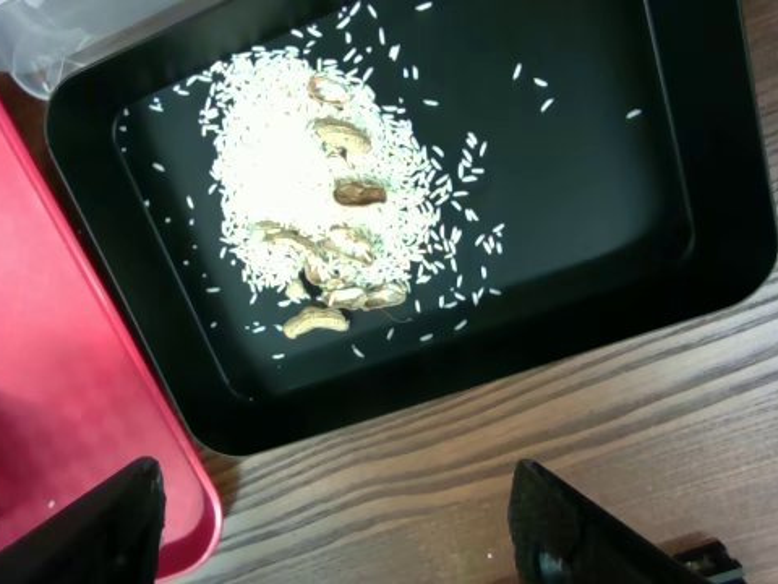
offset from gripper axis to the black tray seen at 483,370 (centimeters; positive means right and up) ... 6.8, -6.5
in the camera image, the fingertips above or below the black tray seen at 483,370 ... below
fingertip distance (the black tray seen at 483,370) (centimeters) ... 16.6
